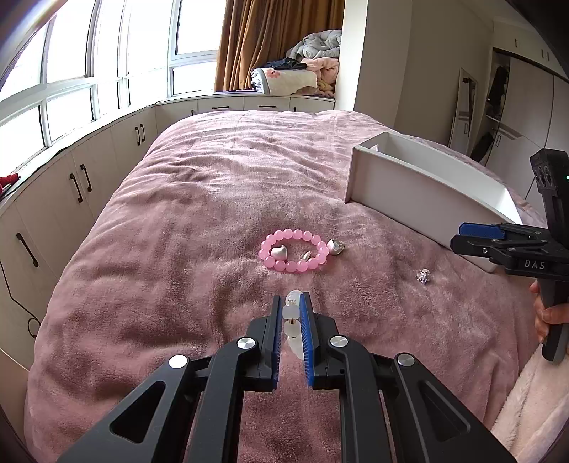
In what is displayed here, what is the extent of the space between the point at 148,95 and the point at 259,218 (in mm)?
2434

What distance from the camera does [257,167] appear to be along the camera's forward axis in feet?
1.216

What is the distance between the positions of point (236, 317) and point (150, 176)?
0.323 m

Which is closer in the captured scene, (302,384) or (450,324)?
(302,384)

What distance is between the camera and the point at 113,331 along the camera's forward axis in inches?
5.45

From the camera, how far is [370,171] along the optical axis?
0.978 ft

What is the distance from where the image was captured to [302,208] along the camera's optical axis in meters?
0.303

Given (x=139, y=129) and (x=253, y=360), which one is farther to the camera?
(x=139, y=129)

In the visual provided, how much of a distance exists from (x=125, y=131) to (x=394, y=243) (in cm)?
137.0

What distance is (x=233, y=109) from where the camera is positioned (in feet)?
4.576

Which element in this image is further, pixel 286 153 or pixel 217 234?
pixel 286 153

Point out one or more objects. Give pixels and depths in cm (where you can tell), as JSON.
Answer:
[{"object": "white bead bracelet", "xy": [292, 313]}, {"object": "wardrobe", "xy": [526, 107]}, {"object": "pink bead bracelet", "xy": [295, 250]}, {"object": "white box", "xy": [420, 185], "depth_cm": 25.4}, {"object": "small silver spiky brooch", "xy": [423, 276], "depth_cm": 23.2}]

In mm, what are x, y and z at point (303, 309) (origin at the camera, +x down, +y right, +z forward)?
(32, 9, 106)

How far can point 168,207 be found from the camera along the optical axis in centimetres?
26.9

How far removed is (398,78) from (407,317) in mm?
1724

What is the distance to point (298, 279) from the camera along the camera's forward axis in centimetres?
22.0

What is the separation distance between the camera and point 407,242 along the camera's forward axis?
276mm

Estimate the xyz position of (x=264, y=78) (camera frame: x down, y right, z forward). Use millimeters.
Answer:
(-1239, -165, 1265)
